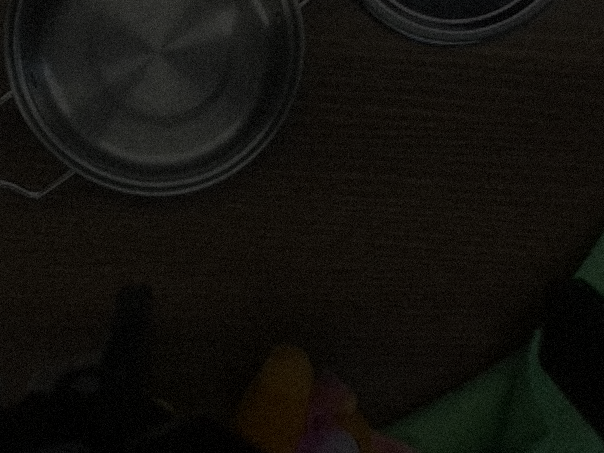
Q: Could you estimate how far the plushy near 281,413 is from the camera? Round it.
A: 27 cm.
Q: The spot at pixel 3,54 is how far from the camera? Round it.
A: 27 cm.
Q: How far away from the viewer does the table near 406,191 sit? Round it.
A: 29 cm.
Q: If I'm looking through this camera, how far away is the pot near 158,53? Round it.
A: 27 cm.
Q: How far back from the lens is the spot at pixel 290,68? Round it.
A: 27 cm.
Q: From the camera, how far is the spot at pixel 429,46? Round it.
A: 29 cm.
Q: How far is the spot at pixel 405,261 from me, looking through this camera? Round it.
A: 30 cm.
